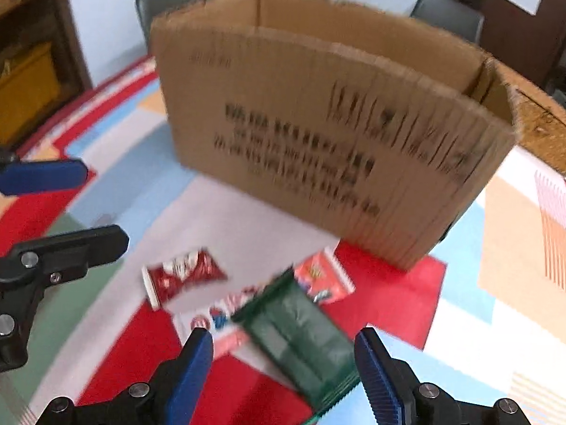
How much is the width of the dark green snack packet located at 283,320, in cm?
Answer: 4.5 cm.
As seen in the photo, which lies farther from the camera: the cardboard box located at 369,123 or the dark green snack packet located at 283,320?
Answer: The dark green snack packet.
